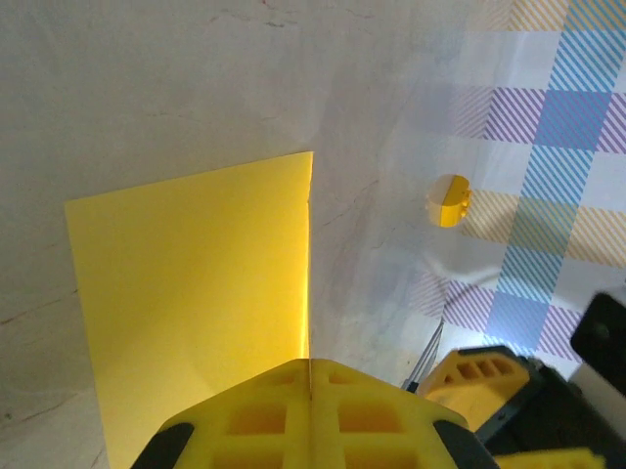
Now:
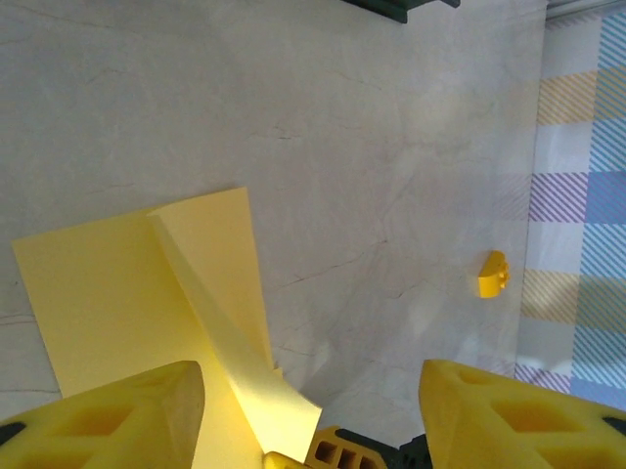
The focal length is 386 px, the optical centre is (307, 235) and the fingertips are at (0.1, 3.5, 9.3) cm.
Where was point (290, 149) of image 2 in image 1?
[283, 46]
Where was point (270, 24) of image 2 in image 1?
out of view
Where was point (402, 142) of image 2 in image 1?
[407, 43]
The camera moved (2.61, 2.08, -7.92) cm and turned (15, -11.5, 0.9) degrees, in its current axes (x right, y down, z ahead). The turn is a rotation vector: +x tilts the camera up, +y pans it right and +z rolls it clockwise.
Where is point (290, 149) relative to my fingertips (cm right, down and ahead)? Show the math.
Match in image 1: (283, 46)
Lens distortion: small
Corrected for the turn = (283, 46) rotated by (-15, 11.5, -0.9) degrees = (358, 159)
Shift in x = 358 - 290 = 68 px
Pixels from centre = 358 - 307 = 51 px
Depth = (focal length · move right - pixels from centre · move ahead) / shift = (386 · 2.61 - 51 · (-7.92)) / 68 = (1007.46 - (-403.92)) / 68 = 1411.38 / 68 = 20.8 cm
Right of the camera = (x - centre x) · depth / focal length = (290 - 307) · 20.8 / 386 = -0.9 cm
Down from the camera = (y - centre y) · depth / focal length = (149 - 235) · 20.8 / 386 = -4.6 cm
Offset = (right, down, depth) - fingertips = (-0.9, -4.6, 20.8) - (0.1, 3.5, 9.3) = (-1.0, -8.1, 11.5) cm
Between the fingers? no
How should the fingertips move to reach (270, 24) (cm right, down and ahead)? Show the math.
Match in image 1: out of view, so can't triangulate
Depth by eye ≈ 19.3 cm
Right of the camera ≈ -1.9 cm
Down from the camera ≈ -10.7 cm
Offset = (right, down, depth) - fingertips = (-1.9, -10.7, 19.3) - (0.1, 3.5, 9.3) = (-2.0, -14.2, 10.0) cm
Between the fingers? no
